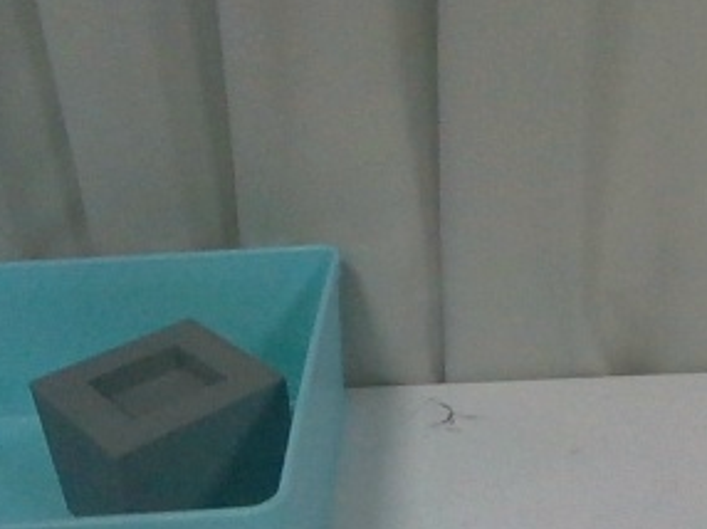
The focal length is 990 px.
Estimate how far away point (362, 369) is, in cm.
61.9
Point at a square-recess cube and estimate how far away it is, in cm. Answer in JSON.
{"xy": [169, 421], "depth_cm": 44.5}
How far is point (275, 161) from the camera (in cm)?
53.6
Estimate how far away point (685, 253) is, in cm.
58.3
